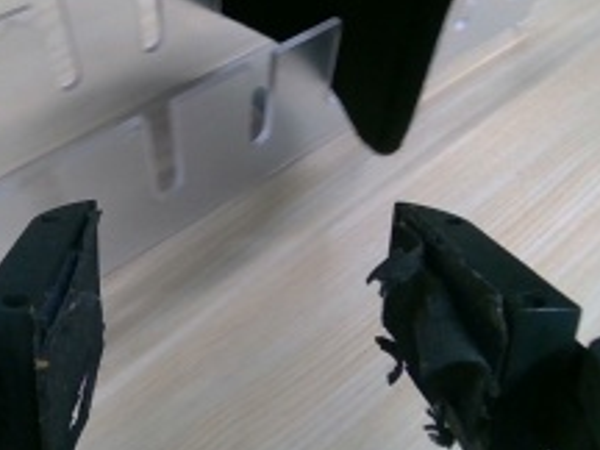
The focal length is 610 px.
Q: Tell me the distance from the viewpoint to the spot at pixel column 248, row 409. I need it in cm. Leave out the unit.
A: 19
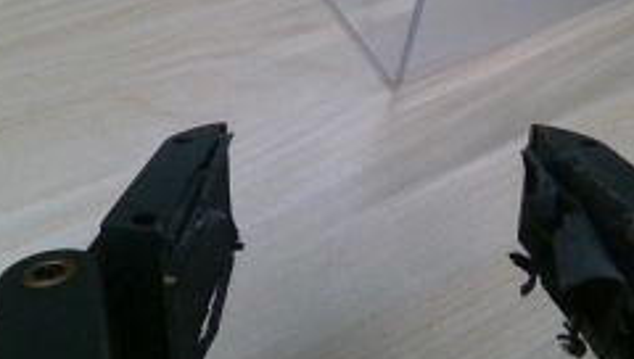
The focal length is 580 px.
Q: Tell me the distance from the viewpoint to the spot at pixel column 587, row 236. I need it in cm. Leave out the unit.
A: 8
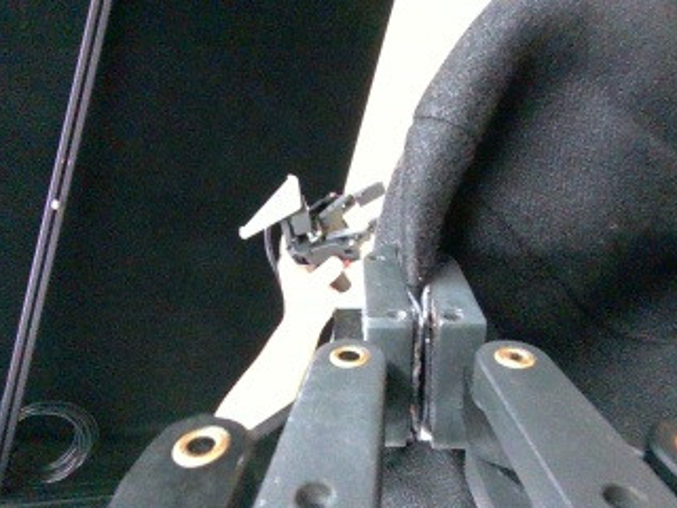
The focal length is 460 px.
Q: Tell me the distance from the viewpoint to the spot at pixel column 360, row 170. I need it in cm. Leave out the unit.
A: 73
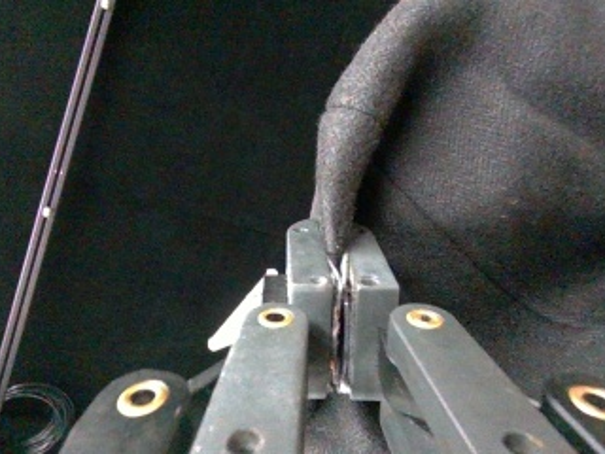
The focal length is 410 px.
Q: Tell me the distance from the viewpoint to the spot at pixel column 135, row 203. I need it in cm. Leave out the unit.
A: 118
